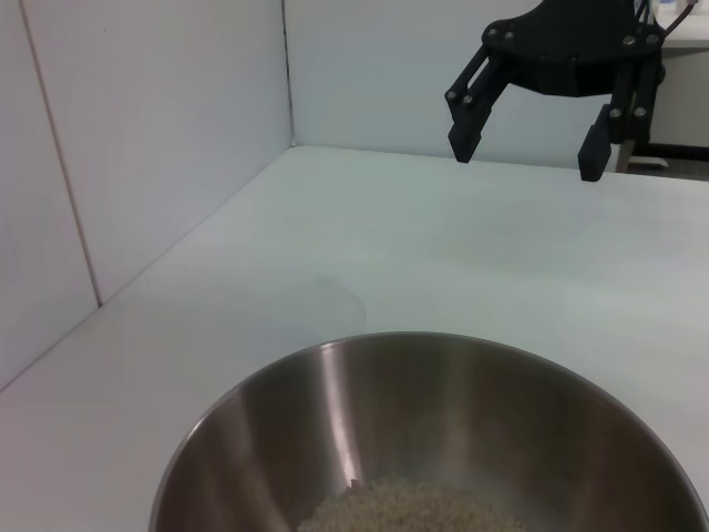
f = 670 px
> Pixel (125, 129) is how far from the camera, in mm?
562
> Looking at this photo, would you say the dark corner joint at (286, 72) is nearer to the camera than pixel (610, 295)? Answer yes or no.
no
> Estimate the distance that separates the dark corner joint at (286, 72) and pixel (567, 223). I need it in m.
0.385
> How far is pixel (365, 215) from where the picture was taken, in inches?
27.5
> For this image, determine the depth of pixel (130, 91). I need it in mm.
560
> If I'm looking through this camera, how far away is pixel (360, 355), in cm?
37.3
